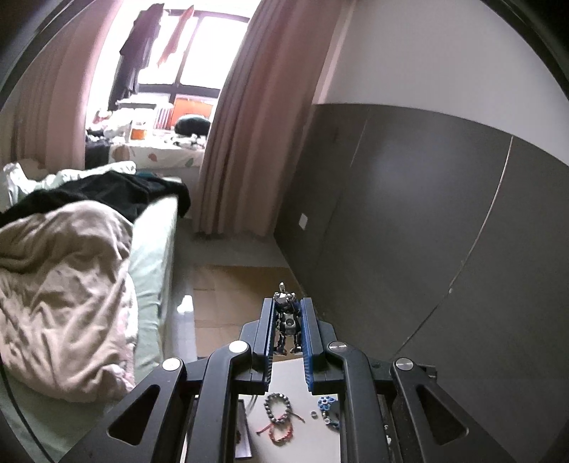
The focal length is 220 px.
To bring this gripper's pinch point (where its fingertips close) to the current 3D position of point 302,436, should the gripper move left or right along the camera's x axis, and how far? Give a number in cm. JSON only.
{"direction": "right", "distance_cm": 3.1}

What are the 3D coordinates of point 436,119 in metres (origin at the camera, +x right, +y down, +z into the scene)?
(0.575, -0.488, 0.579)

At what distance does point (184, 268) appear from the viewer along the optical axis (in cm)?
127.8

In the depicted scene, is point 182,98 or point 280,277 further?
point 182,98

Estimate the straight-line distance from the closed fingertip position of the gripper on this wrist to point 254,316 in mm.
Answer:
1072

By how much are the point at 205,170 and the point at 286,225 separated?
74.6 centimetres

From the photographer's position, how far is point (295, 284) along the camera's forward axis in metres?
1.468

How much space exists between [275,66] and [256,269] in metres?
1.443

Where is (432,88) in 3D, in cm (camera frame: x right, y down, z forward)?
(60.1, -65.1, 56.1)

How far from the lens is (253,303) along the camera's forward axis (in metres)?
1.214

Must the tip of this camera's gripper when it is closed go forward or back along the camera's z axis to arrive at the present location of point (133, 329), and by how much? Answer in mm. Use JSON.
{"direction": "forward", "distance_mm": 260}

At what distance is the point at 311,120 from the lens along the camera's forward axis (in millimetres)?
1421

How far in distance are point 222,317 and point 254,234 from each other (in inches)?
36.97

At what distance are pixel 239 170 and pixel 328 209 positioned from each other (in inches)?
27.62

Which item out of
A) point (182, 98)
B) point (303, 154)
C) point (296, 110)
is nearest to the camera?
point (296, 110)

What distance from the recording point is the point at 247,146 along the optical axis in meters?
1.404

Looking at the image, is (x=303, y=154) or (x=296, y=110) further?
(x=303, y=154)

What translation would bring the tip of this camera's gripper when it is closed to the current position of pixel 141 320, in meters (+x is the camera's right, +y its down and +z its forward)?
(-0.361, 0.145, 0.305)

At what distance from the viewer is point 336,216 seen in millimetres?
1152

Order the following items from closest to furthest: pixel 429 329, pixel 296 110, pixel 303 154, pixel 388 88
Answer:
pixel 429 329, pixel 388 88, pixel 296 110, pixel 303 154

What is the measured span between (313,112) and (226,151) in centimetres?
70.7

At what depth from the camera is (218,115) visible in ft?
3.860

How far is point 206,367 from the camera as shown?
67mm

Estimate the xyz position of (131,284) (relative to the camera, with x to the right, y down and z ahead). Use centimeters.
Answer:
(-43.1, 10.3, 49.3)

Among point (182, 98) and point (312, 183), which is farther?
point (182, 98)

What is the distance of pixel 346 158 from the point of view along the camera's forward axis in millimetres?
1089

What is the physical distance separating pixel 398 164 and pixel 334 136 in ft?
1.793
